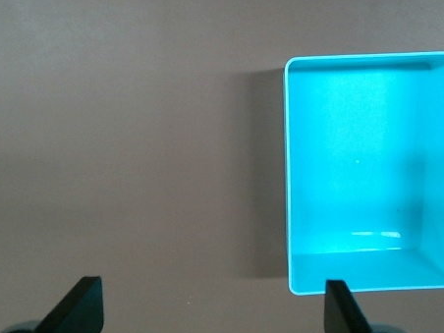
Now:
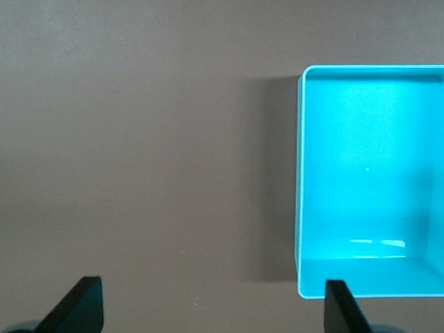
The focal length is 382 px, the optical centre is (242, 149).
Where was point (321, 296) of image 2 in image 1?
[315, 292]
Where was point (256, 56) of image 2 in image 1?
[240, 49]
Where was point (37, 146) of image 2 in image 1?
[21, 149]
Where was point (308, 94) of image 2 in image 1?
[292, 87]
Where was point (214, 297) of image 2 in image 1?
[207, 295]
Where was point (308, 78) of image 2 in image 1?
[291, 70]
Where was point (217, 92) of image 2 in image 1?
[201, 88]
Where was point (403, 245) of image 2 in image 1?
[397, 236]
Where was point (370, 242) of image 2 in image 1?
[363, 234]
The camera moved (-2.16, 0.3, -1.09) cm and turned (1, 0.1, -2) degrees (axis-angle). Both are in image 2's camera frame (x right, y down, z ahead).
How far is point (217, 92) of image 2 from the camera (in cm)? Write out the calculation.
Same point in image 1: (201, 88)
Lens distortion: small
With the camera's turn undone = (201, 88) rotated by (-1, -0.1, 2) degrees = (202, 93)
Disparity in x = 202 - 217 = -15 px
Pixels from centre = 202 - 242 = -40 px
Depth = (focal length * move right - pixels from centre * move ahead) / disparity = (382 * (-2.16) - (-40) * (-1.09)) / (-15) = (-825.12 - 43.6) / (-15) = -868.72 / (-15) = 57.9 cm
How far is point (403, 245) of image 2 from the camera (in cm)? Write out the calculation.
Same point in image 1: (397, 236)
Lens distortion: small
With the camera's turn undone = (397, 236) rotated by (-1, -0.1, 2) degrees = (394, 248)
Disparity in x = 394 - 403 = -9 px, too small to triangulate
Depth by eye: about 63.2 cm
